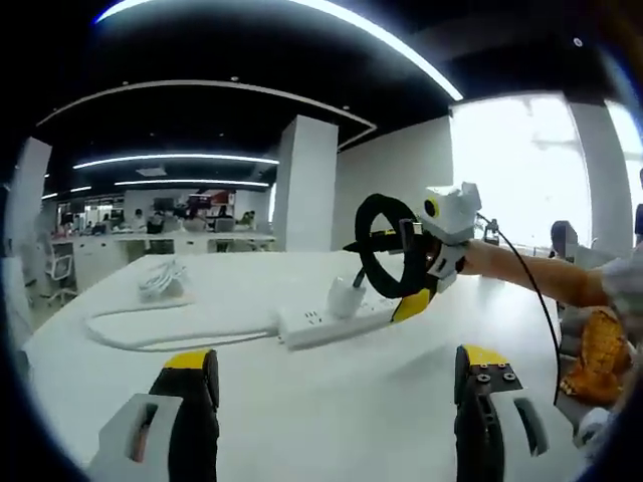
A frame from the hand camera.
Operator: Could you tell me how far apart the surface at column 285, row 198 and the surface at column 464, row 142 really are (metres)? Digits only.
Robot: 2.49
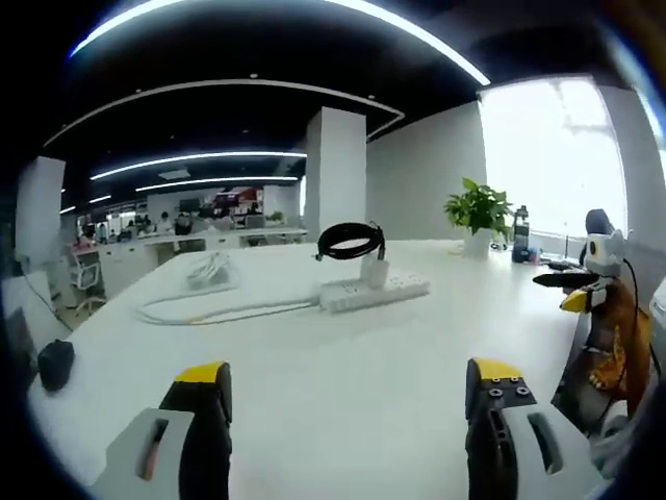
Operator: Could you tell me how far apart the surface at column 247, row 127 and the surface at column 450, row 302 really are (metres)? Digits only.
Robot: 4.11
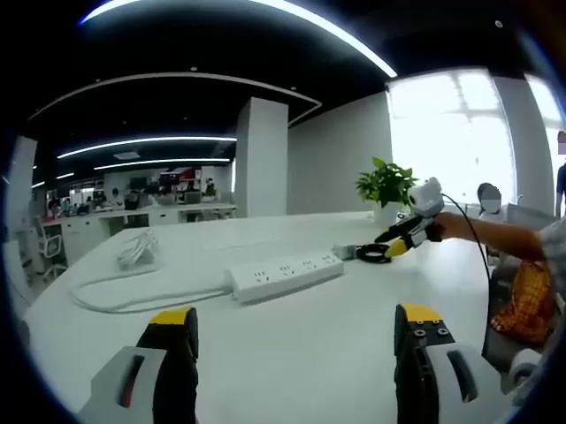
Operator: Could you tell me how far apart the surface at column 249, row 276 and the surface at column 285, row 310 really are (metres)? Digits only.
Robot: 0.07
